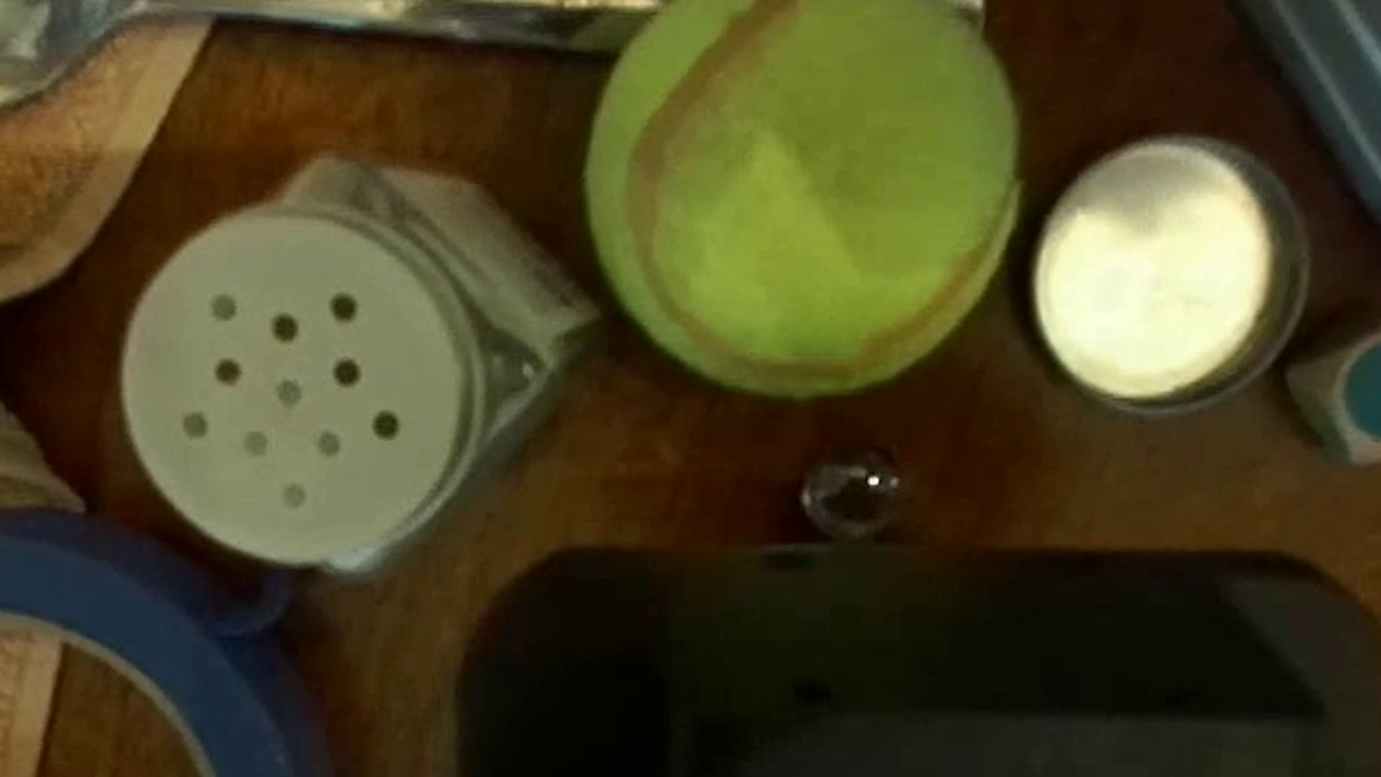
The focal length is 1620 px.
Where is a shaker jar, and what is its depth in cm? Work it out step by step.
Pixel: (297, 392)
Opposite edges: (214, 222), (458, 497)
Apparent size = sqrt((458 - 214)^2 + (497 - 222)^2) = 368 px
Physical size: about 4.1 cm
Depth = focal length * physical size / apparent size = 1620 * 4.1 / 368 = 18.0 cm
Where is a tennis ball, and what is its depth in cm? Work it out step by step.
Pixel: (804, 171)
Opposite edges: (583, 167), (1020, 187)
Apparent size = sqrt((1020 - 583)^2 + (187 - 167)^2) = 437 px
Physical size: about 5.9 cm
Depth = focal length * physical size / apparent size = 1620 * 5.9 / 437 = 21.9 cm
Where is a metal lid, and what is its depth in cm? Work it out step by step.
Pixel: (1158, 280)
Opposite edges: (1038, 336), (1293, 208)
Apparent size = sqrt((1293 - 1038)^2 + (336 - 208)^2) = 285 px
Physical size: about 4.5 cm
Depth = focal length * physical size / apparent size = 1620 * 4.5 / 285 = 25.6 cm
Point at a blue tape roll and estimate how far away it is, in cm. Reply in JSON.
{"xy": [262, 767], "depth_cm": 28.1}
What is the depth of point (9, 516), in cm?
28.1
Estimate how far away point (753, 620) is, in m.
0.159
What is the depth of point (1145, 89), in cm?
26.8
